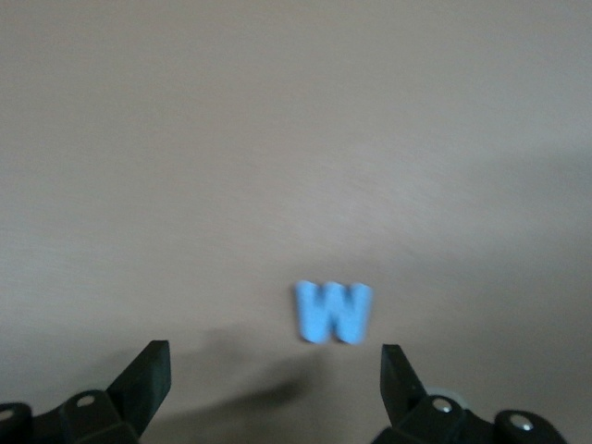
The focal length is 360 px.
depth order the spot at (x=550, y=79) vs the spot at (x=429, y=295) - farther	The spot at (x=550, y=79).
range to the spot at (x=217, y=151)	0.197 metres.
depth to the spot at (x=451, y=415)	0.099 metres.
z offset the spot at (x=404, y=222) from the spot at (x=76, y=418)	0.114 metres.
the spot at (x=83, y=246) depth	0.177 metres.
